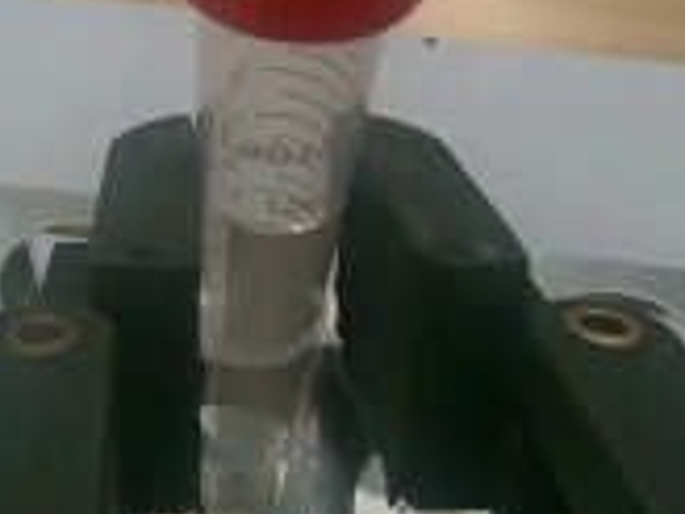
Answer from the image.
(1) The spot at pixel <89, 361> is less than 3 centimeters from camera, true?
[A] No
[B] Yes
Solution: [A] No
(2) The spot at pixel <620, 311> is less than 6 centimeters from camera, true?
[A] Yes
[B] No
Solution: [B] No
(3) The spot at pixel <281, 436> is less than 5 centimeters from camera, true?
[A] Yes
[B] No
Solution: [B] No
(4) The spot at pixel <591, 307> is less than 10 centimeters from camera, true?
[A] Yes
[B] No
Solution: [A] Yes
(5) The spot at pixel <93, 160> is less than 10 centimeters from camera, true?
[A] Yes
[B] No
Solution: [B] No
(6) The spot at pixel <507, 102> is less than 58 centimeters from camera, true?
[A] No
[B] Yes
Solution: [B] Yes
